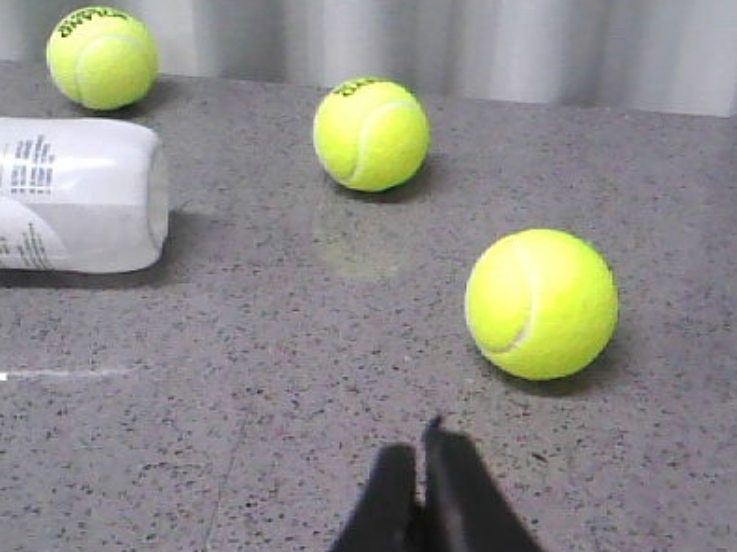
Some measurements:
Which is closest to the camera between the point at x=243, y=94 and the point at x=66, y=193? Reply in plain English.
Comparing how far the point at x=243, y=94 and the point at x=66, y=193 are from the camera, the nearer is the point at x=66, y=193.
Is the point at x=594, y=174 or the point at x=267, y=23 the nearer one? Reply in plain English.
Of the point at x=267, y=23 and the point at x=594, y=174, the one nearer the lens is the point at x=594, y=174.
What's the range from the camera to the point at x=687, y=420? Reply in plain English.
Along the camera's viewing axis, the point at x=687, y=420 is 392 mm out.
